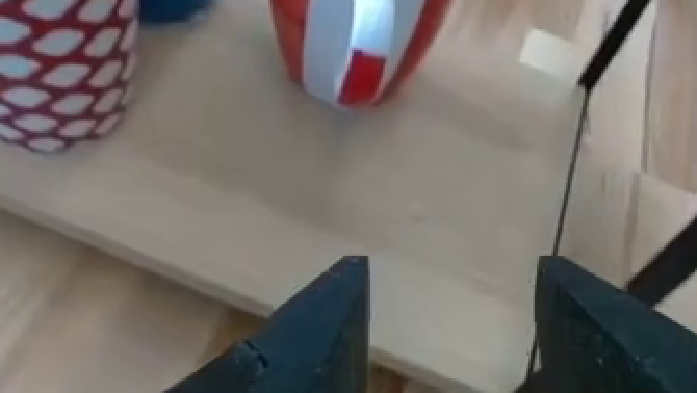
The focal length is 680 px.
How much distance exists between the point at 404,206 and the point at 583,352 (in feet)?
0.75

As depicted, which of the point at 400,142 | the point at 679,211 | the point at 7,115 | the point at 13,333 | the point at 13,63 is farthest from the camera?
the point at 679,211

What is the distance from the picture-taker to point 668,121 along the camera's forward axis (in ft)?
1.45

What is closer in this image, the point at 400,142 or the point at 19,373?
the point at 19,373

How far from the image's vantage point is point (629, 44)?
484mm

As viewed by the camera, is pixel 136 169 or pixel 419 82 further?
pixel 419 82

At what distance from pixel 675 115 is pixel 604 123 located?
5.8 cm

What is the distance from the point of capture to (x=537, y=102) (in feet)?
1.20

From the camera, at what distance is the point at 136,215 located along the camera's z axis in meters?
0.29

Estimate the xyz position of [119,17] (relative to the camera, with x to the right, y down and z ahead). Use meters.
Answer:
(-0.086, -0.068, 0.260)

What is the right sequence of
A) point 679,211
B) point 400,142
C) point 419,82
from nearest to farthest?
1. point 400,142
2. point 419,82
3. point 679,211

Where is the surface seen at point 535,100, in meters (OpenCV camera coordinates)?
(0.104, -0.053, 0.366)

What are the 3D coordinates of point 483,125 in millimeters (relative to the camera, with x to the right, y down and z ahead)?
(72, -37, 349)

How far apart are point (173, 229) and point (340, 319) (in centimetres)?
21.9

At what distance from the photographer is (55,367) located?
0.29 meters

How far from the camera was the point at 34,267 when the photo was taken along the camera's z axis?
0.32 metres

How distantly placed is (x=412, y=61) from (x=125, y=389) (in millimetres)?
189

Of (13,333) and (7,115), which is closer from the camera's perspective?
(7,115)

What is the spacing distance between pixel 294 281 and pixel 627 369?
21.7 centimetres

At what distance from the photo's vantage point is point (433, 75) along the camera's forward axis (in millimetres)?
366

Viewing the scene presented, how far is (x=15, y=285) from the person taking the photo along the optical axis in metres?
0.31

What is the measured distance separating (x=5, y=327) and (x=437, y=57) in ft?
0.82

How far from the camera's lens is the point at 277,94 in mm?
342
